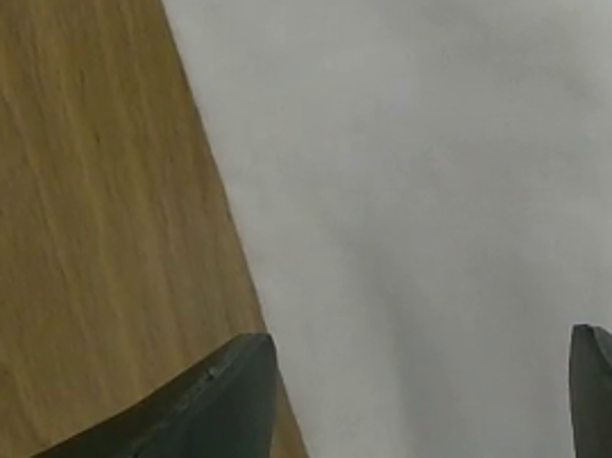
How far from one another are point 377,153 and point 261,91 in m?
0.029

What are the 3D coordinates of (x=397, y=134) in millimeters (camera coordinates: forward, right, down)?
(199, 21, -21)

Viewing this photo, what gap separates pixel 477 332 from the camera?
0.684 feet

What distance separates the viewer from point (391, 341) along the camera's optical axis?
21.4 cm

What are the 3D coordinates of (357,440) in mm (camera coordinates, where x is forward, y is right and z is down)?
(223, 13, 53)

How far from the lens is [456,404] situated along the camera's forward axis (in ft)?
0.704

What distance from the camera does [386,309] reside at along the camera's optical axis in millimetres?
212

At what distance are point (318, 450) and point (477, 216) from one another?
0.073 m

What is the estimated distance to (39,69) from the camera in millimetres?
214

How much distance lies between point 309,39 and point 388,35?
17 mm

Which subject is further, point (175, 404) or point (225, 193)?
point (225, 193)

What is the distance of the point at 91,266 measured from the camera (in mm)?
225

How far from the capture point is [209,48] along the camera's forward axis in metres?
0.203

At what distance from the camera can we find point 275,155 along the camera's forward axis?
207 mm

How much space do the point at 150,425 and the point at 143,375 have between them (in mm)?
129

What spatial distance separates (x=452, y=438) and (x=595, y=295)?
5.1 centimetres

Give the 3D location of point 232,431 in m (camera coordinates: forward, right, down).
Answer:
(0.121, -0.009, 0.027)

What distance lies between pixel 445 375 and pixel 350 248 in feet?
0.126

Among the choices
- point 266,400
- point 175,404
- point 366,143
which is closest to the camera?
point 175,404

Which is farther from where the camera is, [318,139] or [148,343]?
[148,343]

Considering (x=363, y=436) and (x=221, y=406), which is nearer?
(x=221, y=406)

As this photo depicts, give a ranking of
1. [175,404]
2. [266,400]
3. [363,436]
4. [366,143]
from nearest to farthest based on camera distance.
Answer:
[175,404] → [266,400] → [366,143] → [363,436]

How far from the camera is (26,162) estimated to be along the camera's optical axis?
221mm
